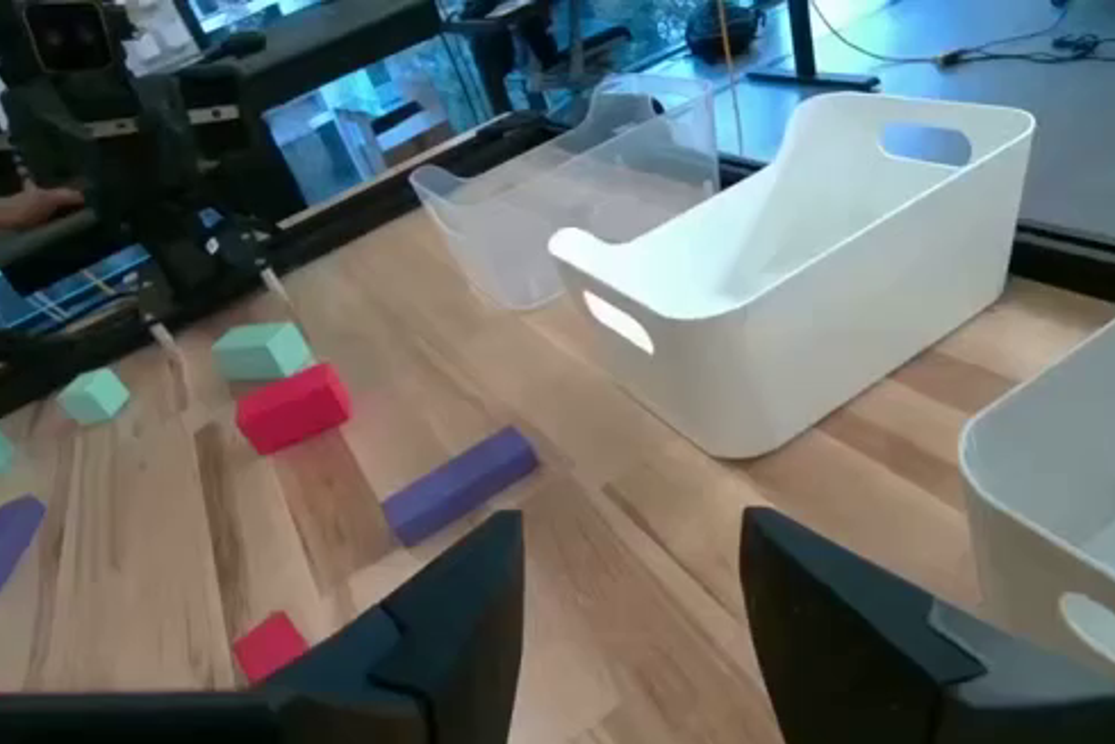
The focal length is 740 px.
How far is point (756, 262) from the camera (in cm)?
43.6
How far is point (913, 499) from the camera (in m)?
0.280
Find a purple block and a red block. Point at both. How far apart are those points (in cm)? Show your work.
Purple block: at (494, 465), depth: about 35.5 cm
Red block: at (296, 406), depth: about 44.0 cm
Difference in the image plane: about 13.1 cm
Depth difference = 44.0 - 35.5 = 8.5 cm
Straight-line distance = sqrt(difference in the image plane^2 + depth difference^2) = sqrt(13.1^2 + 8.5^2) = 15.6 cm
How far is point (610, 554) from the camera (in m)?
0.304
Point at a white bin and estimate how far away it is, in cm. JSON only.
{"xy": [767, 303], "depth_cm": 27.2}
